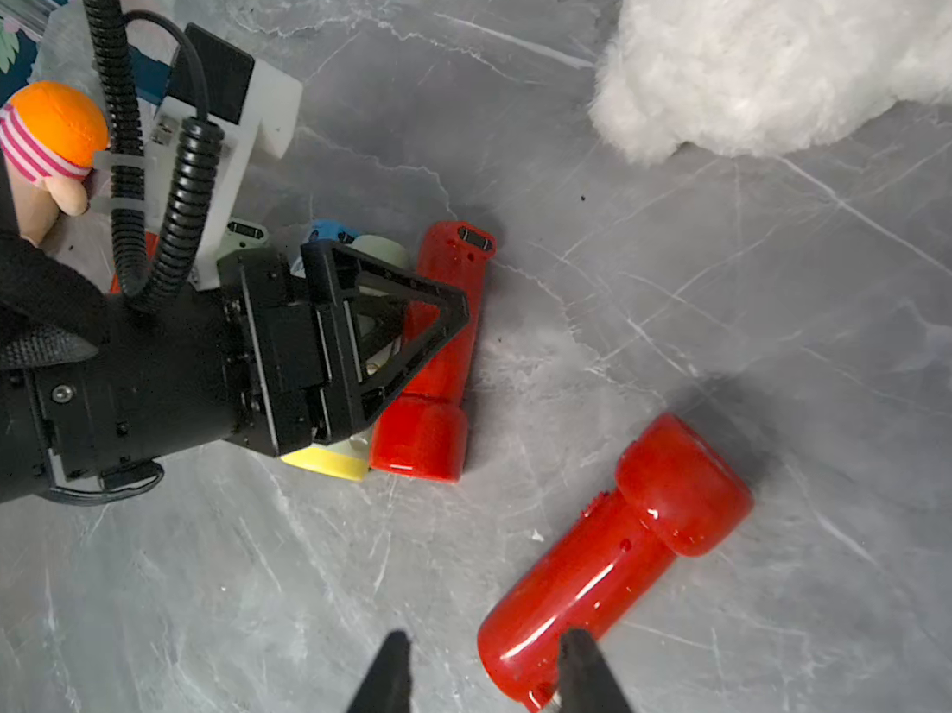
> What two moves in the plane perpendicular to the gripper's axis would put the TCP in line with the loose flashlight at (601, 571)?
Right 4.8 centimetres, down 8.5 centimetres.
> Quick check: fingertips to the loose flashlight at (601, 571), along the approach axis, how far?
About 9.5 centimetres.
